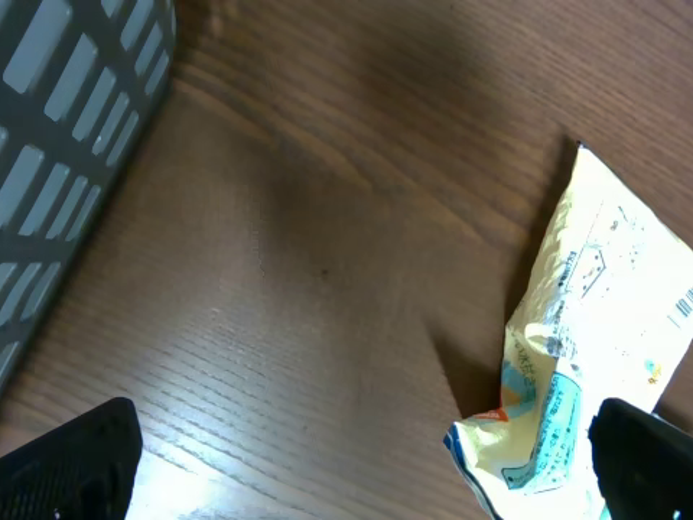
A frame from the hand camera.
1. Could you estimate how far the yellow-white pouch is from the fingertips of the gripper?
208mm
